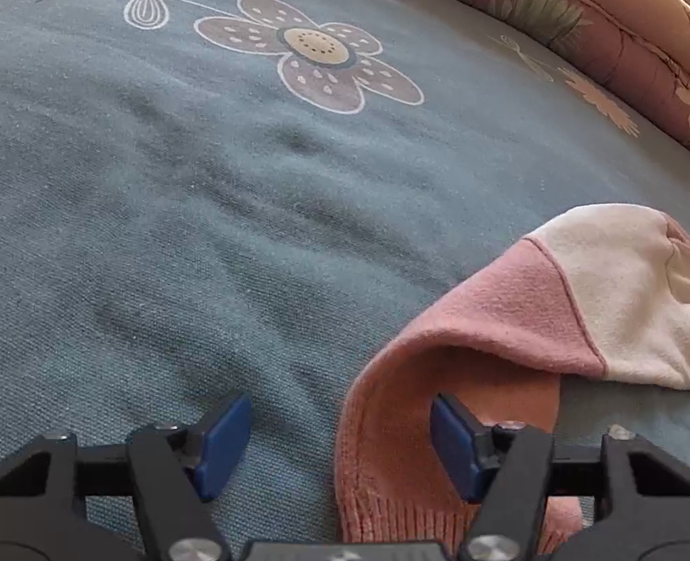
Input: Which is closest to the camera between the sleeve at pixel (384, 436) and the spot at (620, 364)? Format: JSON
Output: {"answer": "sleeve at pixel (384, 436)"}
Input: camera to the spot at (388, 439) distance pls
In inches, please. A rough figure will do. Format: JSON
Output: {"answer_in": 6}
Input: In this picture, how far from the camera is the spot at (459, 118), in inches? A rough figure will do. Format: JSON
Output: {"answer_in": 14}
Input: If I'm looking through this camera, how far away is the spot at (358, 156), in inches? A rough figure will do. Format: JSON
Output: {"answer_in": 11}
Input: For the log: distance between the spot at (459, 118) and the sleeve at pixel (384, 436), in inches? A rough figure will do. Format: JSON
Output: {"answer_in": 11}
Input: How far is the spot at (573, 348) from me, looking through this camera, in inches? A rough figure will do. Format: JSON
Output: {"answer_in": 8}
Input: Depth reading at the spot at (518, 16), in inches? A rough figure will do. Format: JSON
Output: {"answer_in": 27}
